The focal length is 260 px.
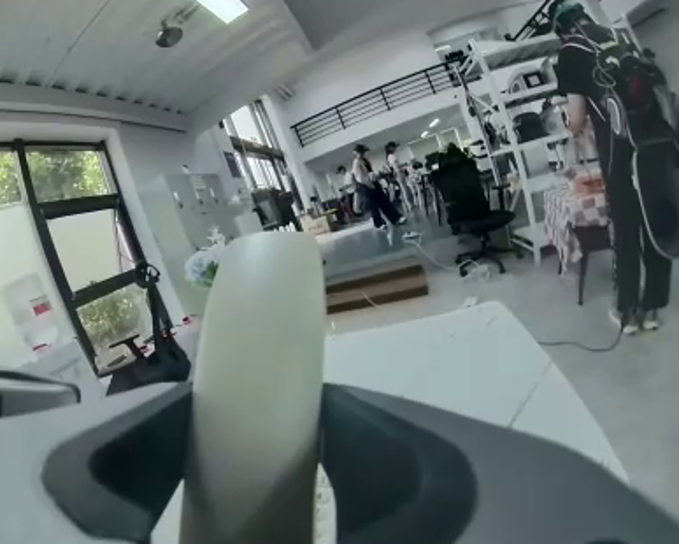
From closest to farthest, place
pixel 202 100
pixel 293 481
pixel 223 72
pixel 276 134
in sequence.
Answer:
pixel 293 481, pixel 223 72, pixel 202 100, pixel 276 134

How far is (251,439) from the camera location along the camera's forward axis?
72mm

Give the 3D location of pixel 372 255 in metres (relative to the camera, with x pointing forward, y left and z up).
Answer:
(3.520, -0.435, 0.213)

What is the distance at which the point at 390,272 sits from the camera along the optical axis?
113.12 inches

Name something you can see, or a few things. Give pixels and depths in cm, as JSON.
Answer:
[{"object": "handset", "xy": [253, 427], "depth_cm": 7.3}]

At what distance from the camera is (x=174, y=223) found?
2.048m

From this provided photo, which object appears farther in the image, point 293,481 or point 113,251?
point 113,251

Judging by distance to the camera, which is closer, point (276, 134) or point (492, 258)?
point (492, 258)

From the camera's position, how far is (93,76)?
128.9 cm

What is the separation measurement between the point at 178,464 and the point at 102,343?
2.674 m

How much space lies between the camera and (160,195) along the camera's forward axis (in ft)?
6.529

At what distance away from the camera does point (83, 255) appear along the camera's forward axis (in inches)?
65.57

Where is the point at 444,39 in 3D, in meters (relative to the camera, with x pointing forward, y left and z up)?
(5.126, -2.831, 5.301)

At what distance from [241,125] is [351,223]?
288.3cm

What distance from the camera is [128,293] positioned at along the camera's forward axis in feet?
6.880

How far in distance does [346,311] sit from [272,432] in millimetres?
2697

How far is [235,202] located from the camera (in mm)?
2977

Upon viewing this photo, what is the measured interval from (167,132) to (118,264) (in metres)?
1.793
